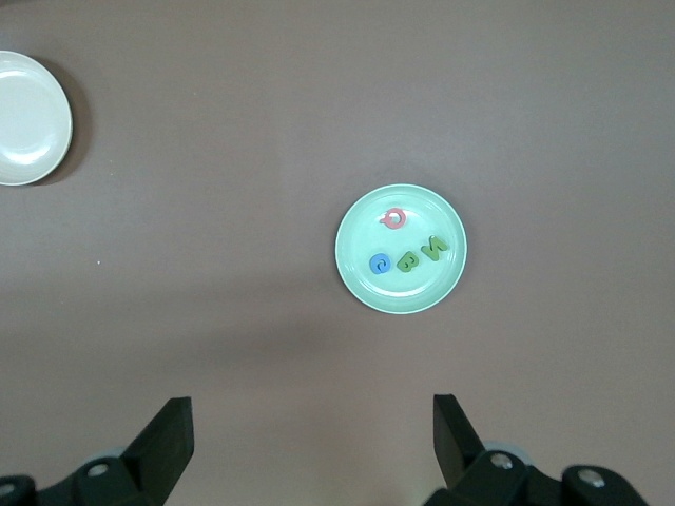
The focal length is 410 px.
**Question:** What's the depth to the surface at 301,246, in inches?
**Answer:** ~25.4 inches

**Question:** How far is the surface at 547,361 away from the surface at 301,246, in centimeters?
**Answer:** ~43.5 centimeters

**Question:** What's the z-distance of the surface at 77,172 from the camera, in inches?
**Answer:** ~25.5 inches

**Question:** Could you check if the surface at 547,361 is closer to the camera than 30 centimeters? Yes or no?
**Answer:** no

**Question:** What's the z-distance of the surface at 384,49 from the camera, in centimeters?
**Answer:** ~60.7 centimeters

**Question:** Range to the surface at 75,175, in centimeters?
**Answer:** ~64.9 centimeters

